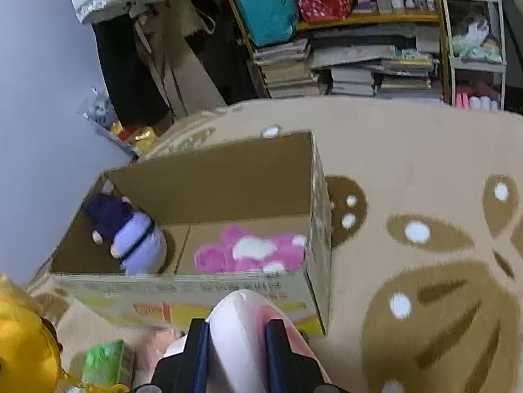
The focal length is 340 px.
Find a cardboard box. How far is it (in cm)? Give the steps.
Position in the image: (260, 185)
Edge pixels: (187, 327), (193, 151)
Apparent span = √((193 − 187)² + (327 − 151)²) = 176 px
True span ≈ 16.8 cm
Distance = focal length × true span / apparent span = 340 × 16.8 / 176 = 32.5 cm
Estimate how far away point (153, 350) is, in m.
0.30
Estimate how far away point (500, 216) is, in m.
0.27
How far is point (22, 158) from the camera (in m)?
1.02
